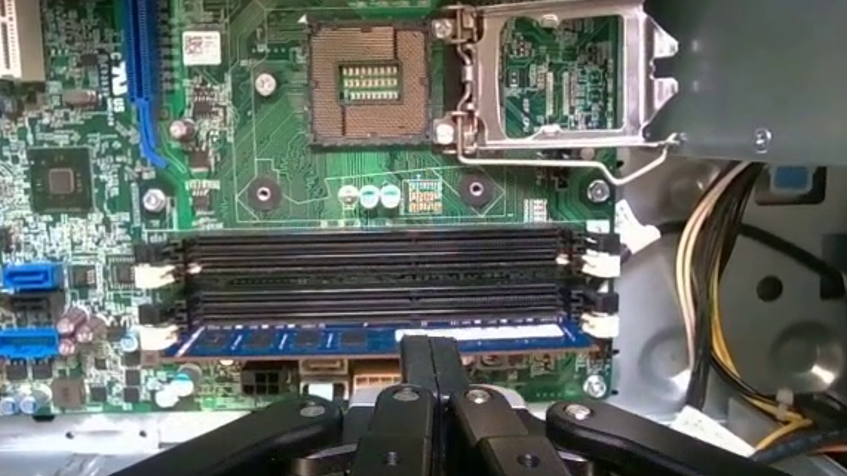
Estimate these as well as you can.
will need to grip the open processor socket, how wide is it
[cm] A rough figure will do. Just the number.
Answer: 4
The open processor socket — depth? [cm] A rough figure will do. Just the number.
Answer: 20
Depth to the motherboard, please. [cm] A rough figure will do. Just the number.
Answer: 21
